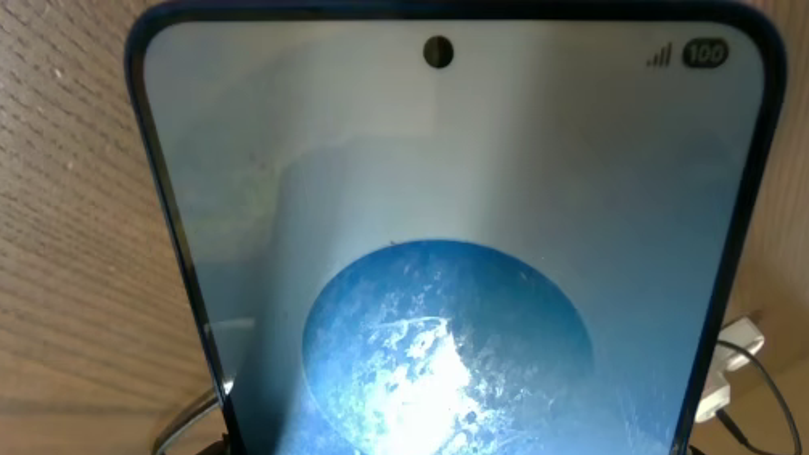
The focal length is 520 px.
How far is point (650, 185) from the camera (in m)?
0.067
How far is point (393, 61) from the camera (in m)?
0.063
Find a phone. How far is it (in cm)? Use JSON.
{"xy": [457, 176], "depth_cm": 6.8}
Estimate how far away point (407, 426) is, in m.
0.086
